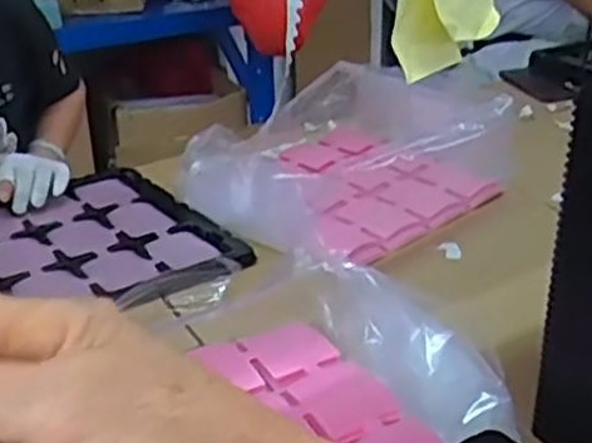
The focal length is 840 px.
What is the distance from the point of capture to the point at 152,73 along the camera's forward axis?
7.174 ft

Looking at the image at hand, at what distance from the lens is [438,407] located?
68.6 centimetres

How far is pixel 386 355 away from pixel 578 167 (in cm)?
25.7

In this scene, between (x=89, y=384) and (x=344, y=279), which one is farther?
(x=344, y=279)

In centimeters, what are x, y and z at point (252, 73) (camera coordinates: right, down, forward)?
(-9.5, -32.6, 187.8)

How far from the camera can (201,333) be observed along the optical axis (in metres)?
0.82

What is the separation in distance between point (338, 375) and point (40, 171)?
48.7 cm

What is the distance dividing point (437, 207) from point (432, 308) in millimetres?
251

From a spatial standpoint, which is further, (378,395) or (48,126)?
(48,126)

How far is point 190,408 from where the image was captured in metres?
0.23

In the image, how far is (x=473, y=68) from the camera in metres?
1.34

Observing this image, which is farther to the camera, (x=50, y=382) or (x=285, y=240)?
(x=285, y=240)

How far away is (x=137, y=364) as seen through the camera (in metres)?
0.24

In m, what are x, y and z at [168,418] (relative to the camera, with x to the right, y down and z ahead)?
(-0.034, 0.053, 0.224)

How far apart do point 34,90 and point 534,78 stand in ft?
2.18

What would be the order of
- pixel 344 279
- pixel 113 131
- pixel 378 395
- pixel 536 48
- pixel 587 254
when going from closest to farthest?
pixel 587 254, pixel 378 395, pixel 344 279, pixel 536 48, pixel 113 131

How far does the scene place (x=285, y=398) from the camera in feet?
2.35

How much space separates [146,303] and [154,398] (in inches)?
25.43

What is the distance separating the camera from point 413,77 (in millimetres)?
455

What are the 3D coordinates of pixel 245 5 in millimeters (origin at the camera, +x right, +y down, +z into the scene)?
(-100, -424, 1683)

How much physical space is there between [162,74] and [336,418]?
1648 millimetres

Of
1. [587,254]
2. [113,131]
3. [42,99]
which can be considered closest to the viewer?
[587,254]

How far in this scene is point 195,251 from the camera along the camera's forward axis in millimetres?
916
